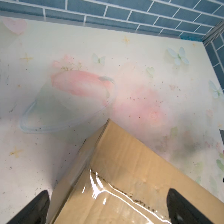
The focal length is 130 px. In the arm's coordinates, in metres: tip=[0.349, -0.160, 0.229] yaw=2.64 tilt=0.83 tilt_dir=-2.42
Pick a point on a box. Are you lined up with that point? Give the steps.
Box: pixel (126, 170)
Where the gripper would land if lowered vertically: (90, 186)
Error right in the picture ≈ 0.046 m
Error up in the picture ≈ 0.014 m
Picture right, in the arm's axes = (cos(yaw), sin(yaw)) = (cos(2.64), sin(2.64)) = (-0.877, 0.481)
Picture up, in the arm's axes = (-sin(yaw), cos(yaw)) = (-0.481, -0.877)
Move = error right × picture right + error up × picture up = 0.046 × (-0.877, 0.481) + 0.014 × (-0.481, -0.877) = (-0.047, 0.010) m
Goal = tip + move = (0.349, -0.160) + (-0.047, 0.010) = (0.302, -0.150) m
Length of the move = √((-0.047)² + 0.010²) = 0.048 m
Lined up (within 0.02 m)? 0.048 ≥ 0.02, so no
